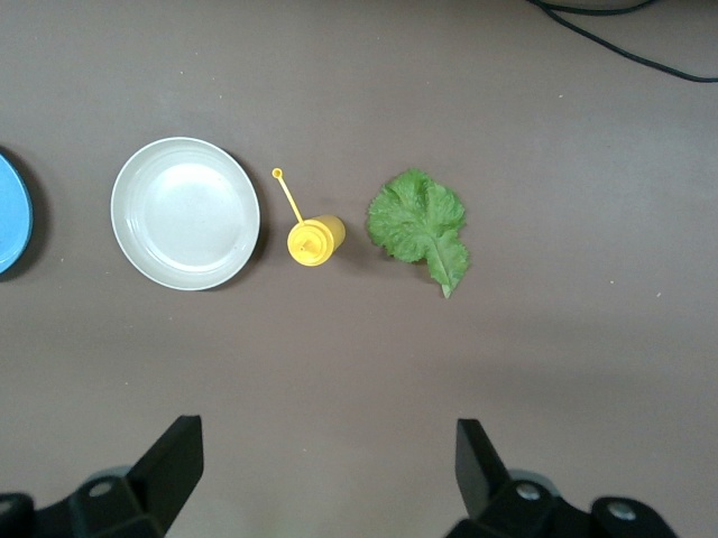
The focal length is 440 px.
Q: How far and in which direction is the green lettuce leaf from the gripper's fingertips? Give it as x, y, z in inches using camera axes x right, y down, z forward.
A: (3.3, -5.0, 15.6)
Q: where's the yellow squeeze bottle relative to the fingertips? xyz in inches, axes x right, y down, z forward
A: (-1.4, -3.6, 10.5)
